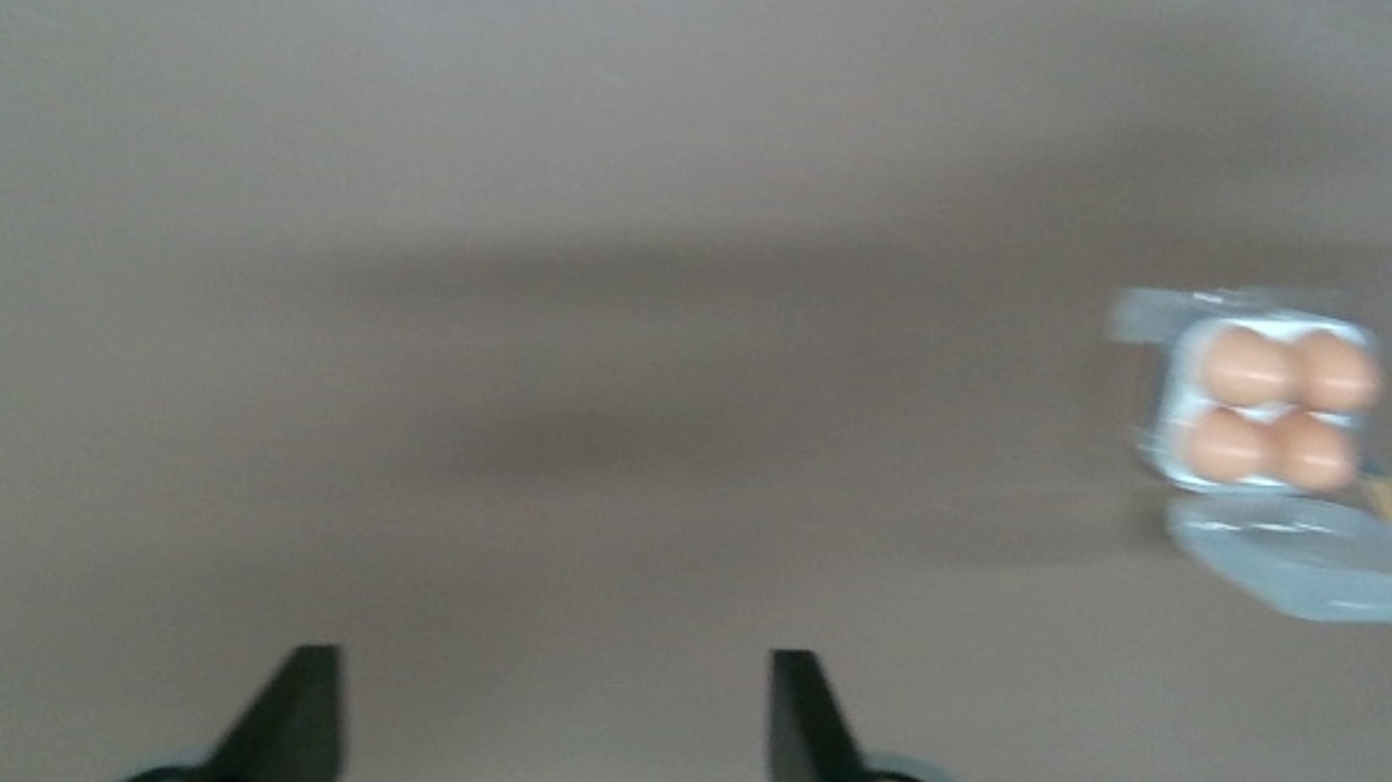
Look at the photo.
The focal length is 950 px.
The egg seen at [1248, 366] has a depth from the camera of 0.504 m.
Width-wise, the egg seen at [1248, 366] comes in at 0.052 m.
